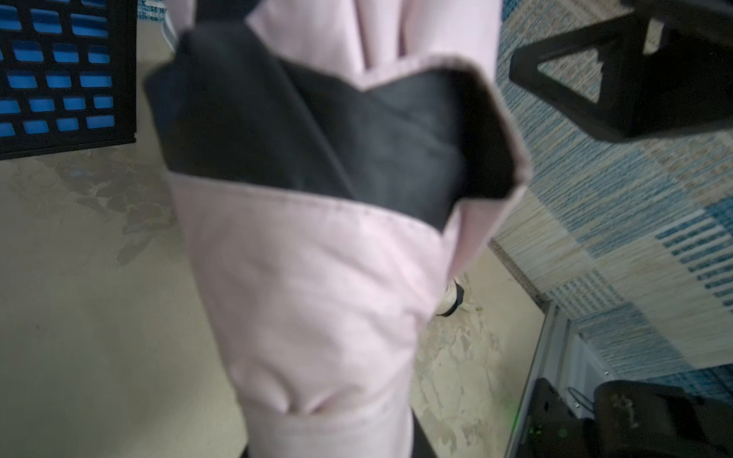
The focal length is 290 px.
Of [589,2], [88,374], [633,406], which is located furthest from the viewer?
[589,2]

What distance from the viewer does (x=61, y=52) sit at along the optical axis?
19.2 centimetres

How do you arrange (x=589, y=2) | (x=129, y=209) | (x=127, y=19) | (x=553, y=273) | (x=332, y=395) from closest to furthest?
(x=332, y=395)
(x=127, y=19)
(x=129, y=209)
(x=589, y=2)
(x=553, y=273)

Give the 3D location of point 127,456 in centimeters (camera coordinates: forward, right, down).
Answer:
(16.8, -15.1, 13.5)

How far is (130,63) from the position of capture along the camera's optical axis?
23.0cm

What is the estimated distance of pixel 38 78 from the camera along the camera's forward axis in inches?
7.57

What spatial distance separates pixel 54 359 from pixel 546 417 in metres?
0.512

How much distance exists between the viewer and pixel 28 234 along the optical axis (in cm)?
19.5

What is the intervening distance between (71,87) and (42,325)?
173 millimetres

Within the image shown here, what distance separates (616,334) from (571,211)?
0.756ft

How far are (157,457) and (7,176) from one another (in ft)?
0.784

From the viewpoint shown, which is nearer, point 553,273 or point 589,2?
point 589,2

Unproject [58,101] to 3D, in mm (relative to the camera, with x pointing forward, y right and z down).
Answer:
(211, -250, -97)

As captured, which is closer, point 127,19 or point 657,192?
point 127,19

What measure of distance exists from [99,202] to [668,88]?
16.14 inches

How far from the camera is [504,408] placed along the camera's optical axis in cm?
37.5

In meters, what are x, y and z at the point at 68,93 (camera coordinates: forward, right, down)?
(0.212, -0.242, -0.104)

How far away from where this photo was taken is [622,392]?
1.048ft

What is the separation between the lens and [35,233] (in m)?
0.198

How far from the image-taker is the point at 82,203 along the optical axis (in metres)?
0.227

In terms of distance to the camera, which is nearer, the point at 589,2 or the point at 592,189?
the point at 589,2

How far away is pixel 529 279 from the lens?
0.625m

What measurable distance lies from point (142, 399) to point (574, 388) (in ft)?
1.864
